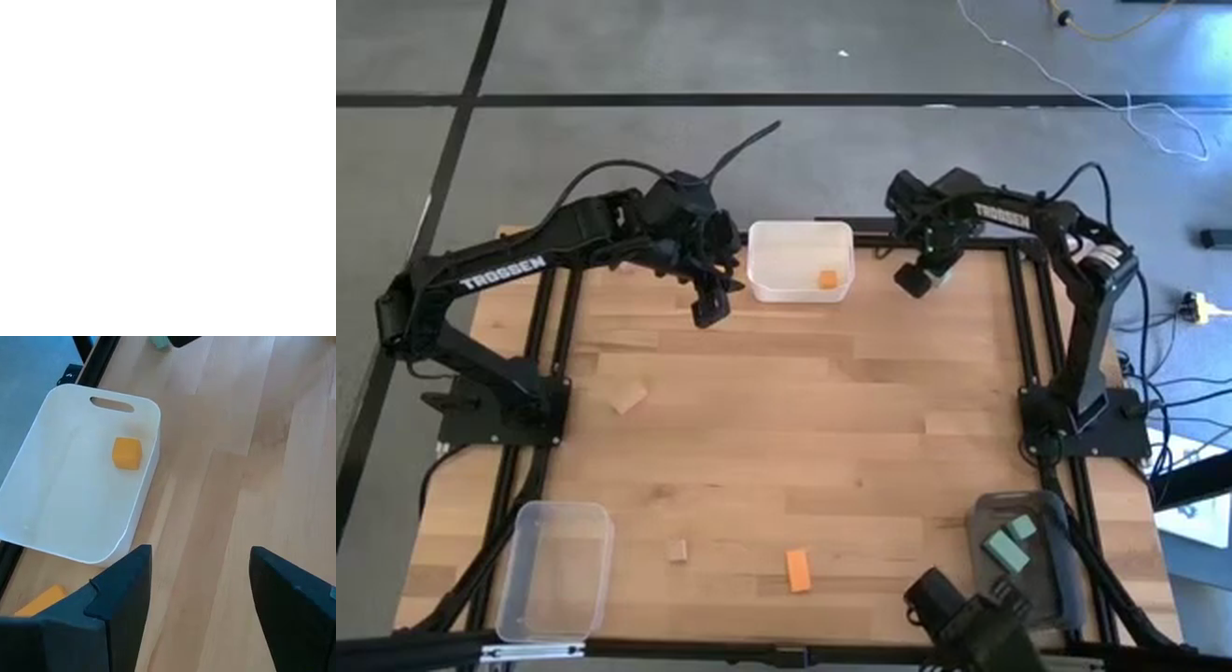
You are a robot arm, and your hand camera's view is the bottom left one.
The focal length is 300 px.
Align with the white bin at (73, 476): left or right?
Left, I think.
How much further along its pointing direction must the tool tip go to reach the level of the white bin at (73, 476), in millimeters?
That'd be 306 millimeters.
